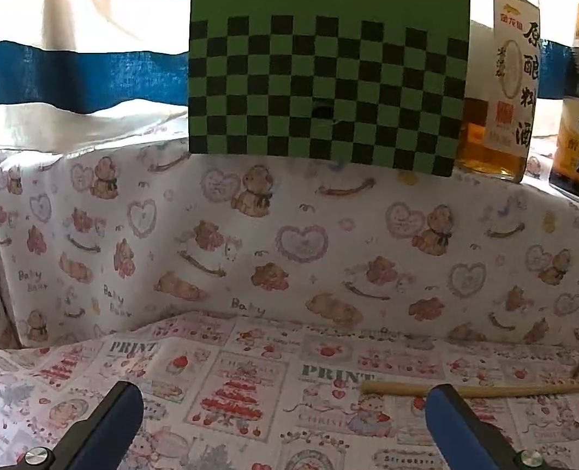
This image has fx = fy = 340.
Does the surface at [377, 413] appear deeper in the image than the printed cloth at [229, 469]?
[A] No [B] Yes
[B] Yes
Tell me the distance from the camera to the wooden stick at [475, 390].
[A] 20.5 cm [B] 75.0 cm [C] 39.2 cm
[A] 20.5 cm
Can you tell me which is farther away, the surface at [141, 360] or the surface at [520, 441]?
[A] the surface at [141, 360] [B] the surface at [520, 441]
[A] the surface at [141, 360]
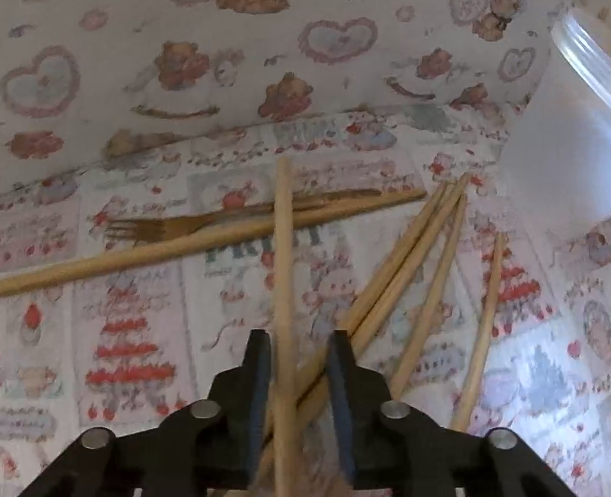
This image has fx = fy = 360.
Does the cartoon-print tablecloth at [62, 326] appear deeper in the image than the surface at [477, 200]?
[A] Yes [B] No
[B] No
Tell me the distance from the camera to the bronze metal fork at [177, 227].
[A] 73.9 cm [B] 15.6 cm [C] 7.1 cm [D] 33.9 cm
[B] 15.6 cm
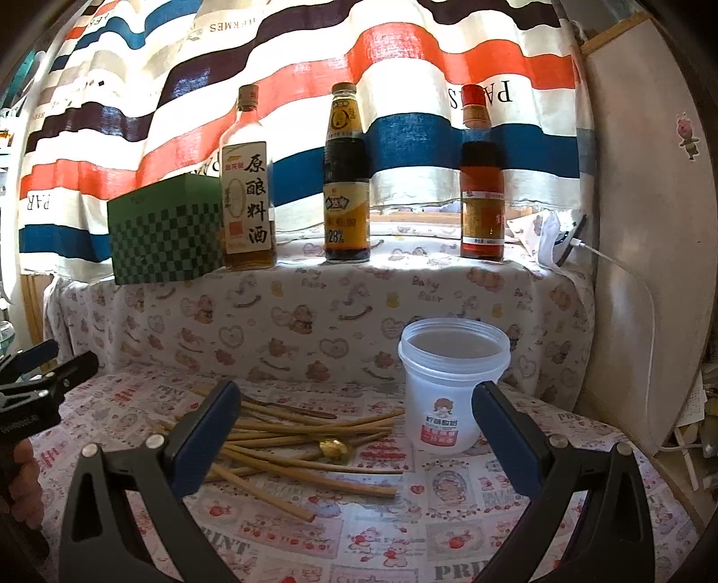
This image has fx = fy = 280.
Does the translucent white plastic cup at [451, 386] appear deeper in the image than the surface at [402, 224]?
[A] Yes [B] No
[B] No
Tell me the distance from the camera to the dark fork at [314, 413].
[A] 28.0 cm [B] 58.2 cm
[A] 28.0 cm
